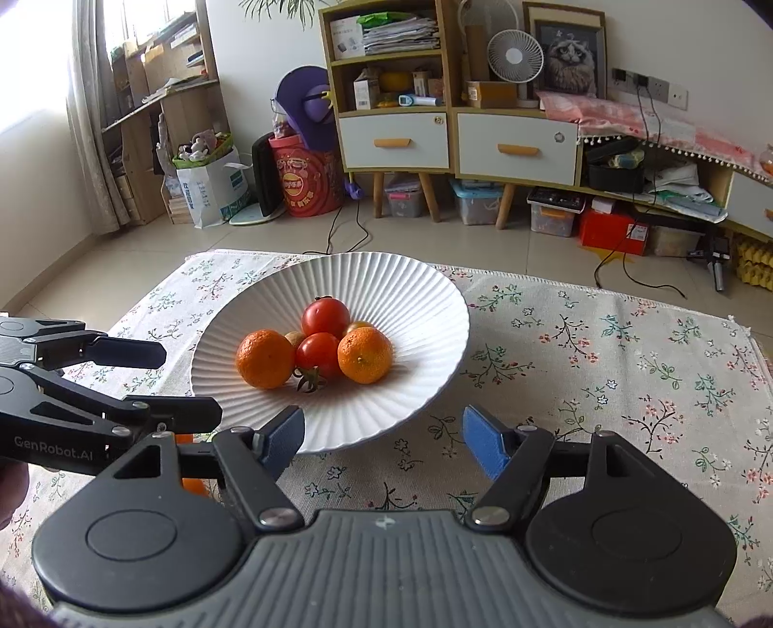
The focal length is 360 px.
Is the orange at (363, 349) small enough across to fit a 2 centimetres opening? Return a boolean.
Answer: False
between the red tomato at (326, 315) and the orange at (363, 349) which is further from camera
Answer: red tomato
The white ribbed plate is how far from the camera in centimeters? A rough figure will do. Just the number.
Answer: 30
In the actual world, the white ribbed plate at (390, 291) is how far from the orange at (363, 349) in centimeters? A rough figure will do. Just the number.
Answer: 9
